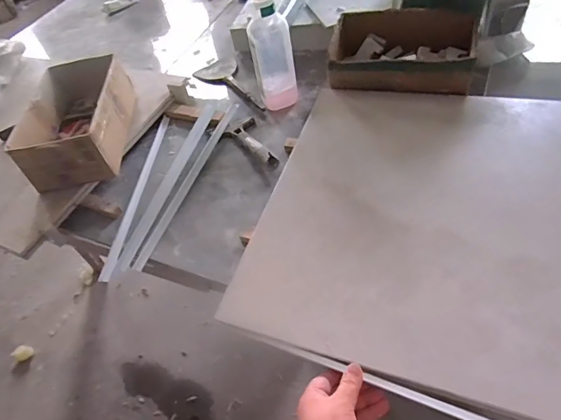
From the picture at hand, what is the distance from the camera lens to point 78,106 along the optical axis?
0.89 m

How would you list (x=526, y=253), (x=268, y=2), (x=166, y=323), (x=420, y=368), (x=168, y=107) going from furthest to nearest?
(x=166, y=323)
(x=168, y=107)
(x=268, y=2)
(x=526, y=253)
(x=420, y=368)

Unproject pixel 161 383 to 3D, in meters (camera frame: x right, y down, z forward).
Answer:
(-0.411, 0.597, 1.422)

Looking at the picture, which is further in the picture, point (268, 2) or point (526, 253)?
point (268, 2)

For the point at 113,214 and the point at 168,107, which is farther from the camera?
the point at 168,107

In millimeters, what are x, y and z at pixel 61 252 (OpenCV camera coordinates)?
(-942, 181, 1745)

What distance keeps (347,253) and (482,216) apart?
196mm

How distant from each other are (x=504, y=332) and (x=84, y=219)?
691 mm

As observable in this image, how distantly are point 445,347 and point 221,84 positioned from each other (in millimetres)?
738

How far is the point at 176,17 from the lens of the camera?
1555 mm

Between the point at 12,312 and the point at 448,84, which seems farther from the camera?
the point at 12,312

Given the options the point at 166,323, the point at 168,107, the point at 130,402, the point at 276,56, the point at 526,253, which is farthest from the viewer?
the point at 166,323

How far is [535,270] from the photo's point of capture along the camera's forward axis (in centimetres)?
55.7

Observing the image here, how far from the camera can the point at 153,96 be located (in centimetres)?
94.0

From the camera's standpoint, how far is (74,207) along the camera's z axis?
758 millimetres

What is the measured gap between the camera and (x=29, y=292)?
5.610ft

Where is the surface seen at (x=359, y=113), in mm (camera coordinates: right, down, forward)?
(146, -180, 796)

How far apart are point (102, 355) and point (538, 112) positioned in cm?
150.5

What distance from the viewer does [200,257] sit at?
2.235 feet

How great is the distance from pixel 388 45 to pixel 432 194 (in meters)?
0.38

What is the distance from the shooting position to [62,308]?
1.65m

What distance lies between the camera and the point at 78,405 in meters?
1.40

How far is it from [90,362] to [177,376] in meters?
0.35
